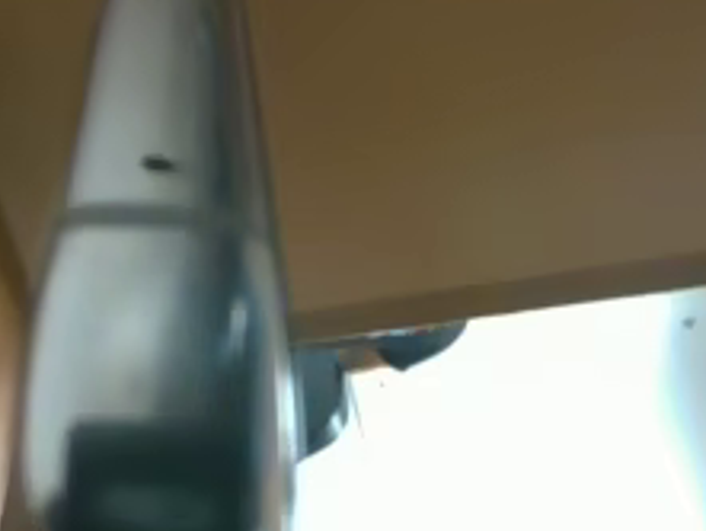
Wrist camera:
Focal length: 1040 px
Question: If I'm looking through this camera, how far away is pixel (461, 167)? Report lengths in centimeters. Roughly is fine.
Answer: About 96cm.

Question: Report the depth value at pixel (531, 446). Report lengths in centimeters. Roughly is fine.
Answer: It's roughly 342cm from the lens.

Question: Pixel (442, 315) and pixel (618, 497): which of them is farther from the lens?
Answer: Probably pixel (618, 497).

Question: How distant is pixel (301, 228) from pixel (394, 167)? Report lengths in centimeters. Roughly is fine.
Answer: roughly 11cm

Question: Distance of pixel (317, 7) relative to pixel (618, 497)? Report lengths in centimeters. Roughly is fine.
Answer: Around 292cm, point to point.

